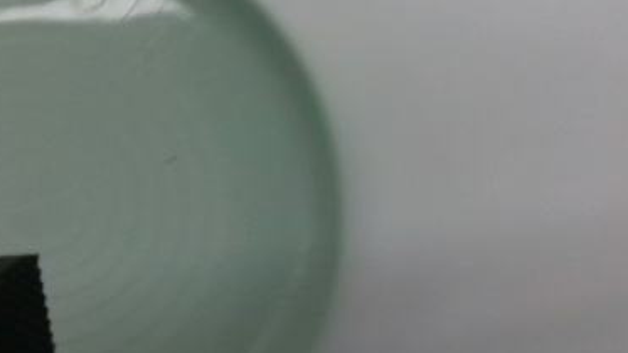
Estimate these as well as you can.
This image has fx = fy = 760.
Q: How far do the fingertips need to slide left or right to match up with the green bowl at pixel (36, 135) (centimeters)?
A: 9.4cm to the left
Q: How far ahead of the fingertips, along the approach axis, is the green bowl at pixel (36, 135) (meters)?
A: 0.102m
